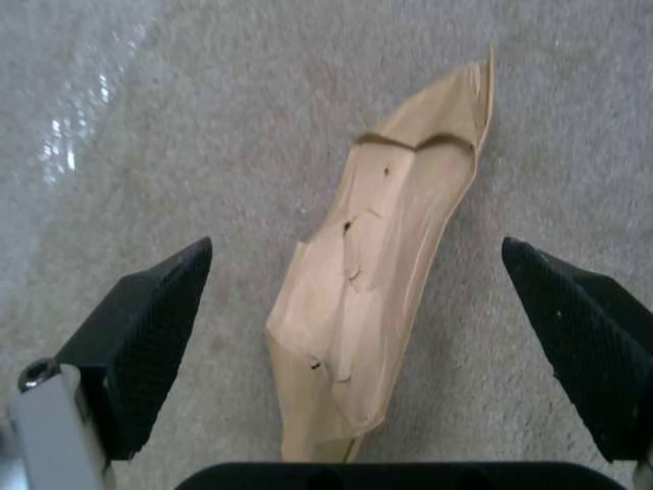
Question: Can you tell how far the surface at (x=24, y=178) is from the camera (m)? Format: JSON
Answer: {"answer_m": 0.231}

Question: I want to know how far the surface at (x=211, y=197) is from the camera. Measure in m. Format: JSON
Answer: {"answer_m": 0.225}

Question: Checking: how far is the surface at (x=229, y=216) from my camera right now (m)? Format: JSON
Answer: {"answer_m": 0.223}

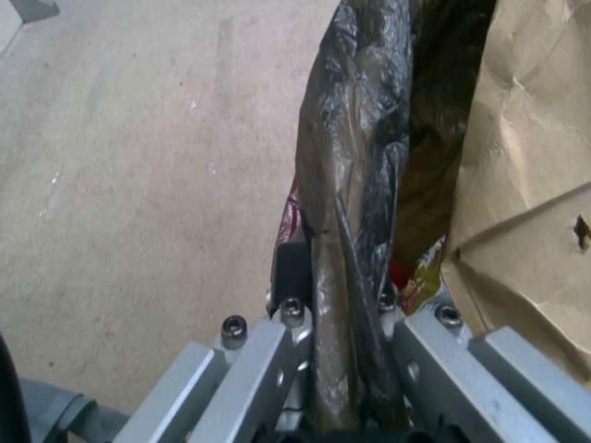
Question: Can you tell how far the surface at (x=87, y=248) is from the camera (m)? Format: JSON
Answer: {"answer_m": 0.537}

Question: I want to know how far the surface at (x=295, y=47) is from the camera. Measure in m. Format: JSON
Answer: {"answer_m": 0.731}

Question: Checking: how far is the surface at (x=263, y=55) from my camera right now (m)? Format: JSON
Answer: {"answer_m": 0.733}

